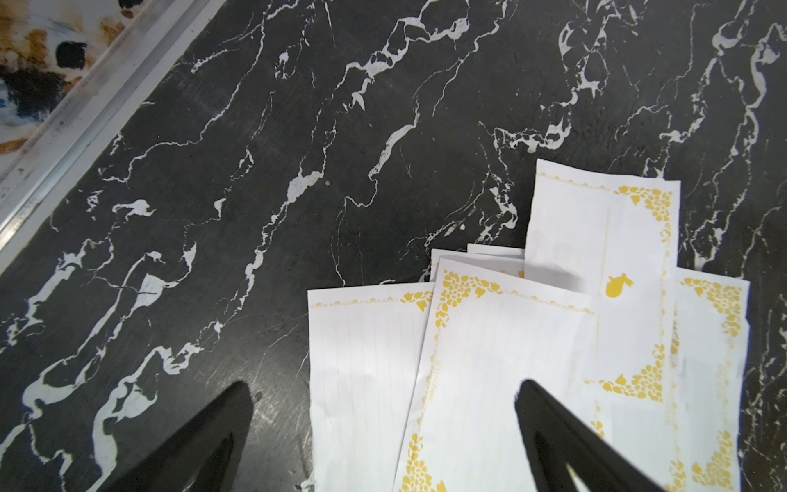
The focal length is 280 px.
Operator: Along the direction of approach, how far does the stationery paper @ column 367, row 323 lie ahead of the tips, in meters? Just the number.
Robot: 0.074
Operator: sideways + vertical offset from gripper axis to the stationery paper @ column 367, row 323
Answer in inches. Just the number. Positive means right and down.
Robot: (-0.5, 1.5)
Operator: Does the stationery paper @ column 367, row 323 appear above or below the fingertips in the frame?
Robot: above
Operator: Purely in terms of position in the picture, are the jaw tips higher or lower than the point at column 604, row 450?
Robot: higher
